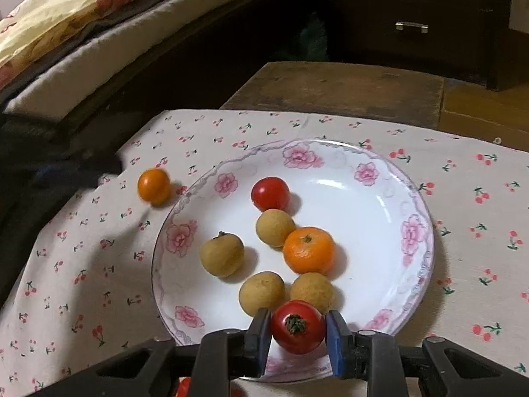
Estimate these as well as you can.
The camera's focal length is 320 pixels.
The red tomato located at column 297, row 324 — how wide is it in reality? Measure in centimetres. 2.3 centimetres
Calculate the distance from the white floral plate located at column 346, row 190 to the dark dresser located at column 431, row 9. Measure in centimetres. 79.0 centimetres
